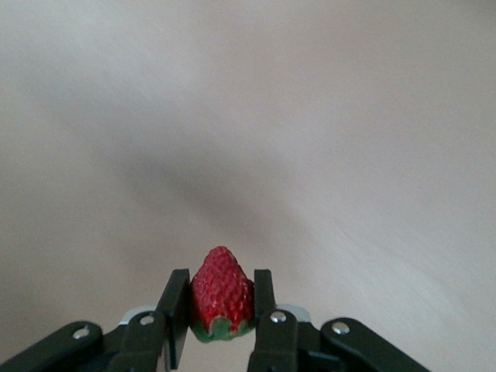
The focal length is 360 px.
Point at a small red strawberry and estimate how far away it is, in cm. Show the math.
Position in the image: (221, 287)
Edge pixels: (220, 246), (223, 339)
Span in pixels = √((223 − 220)² + (339 − 246)²) = 93 px
Actual span ≈ 3.9 cm
Distance from the camera = focal length × actual span / span in pixels = 360 × 3.9 / 93 = 15.1 cm
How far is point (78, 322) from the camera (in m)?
0.11
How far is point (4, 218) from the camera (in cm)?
30.6
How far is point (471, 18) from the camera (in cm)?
28.9
